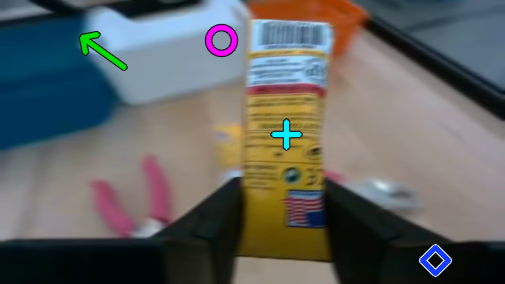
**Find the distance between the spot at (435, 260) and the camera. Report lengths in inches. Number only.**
1.7

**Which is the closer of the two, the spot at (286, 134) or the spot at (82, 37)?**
spot at (286, 134)

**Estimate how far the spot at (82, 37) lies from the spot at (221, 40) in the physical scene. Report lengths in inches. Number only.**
9.5

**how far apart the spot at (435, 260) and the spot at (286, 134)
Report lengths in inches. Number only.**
2.2

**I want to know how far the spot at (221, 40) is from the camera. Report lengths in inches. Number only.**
12.0

